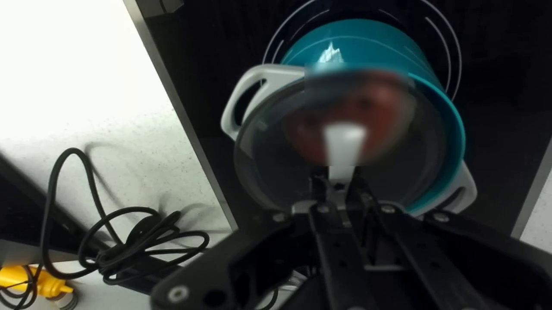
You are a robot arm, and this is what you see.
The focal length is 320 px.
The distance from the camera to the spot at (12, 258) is 44.1cm.
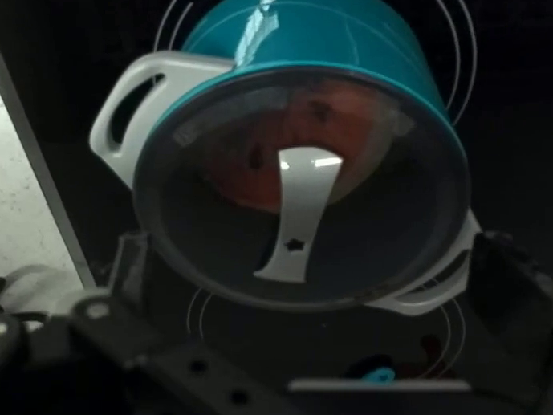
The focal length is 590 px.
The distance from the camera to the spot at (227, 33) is 20.4cm.
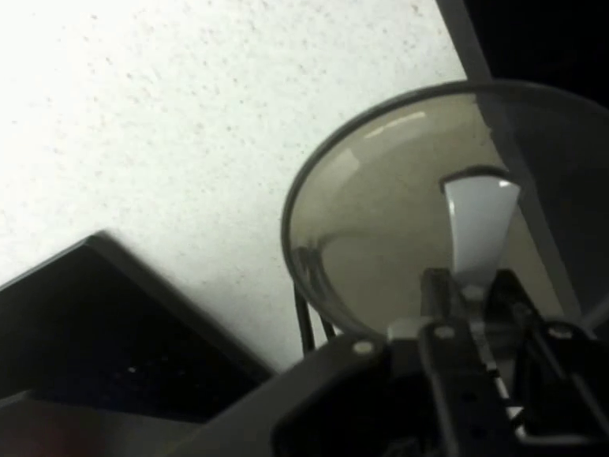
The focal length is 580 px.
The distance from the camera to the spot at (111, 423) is 36.1cm.
